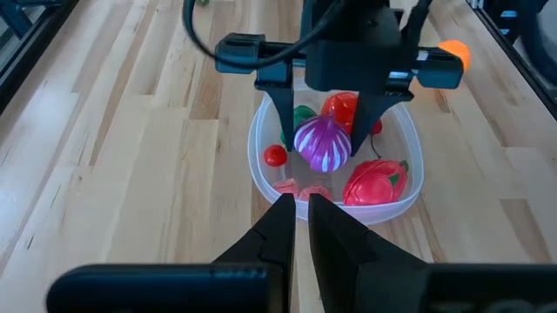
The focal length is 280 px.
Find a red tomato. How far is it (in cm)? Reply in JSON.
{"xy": [275, 156], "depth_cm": 31.1}
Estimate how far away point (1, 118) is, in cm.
35.7
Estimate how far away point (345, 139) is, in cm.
26.9
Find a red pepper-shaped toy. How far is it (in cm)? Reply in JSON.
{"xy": [376, 183], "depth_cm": 26.1}
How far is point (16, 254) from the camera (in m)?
0.27
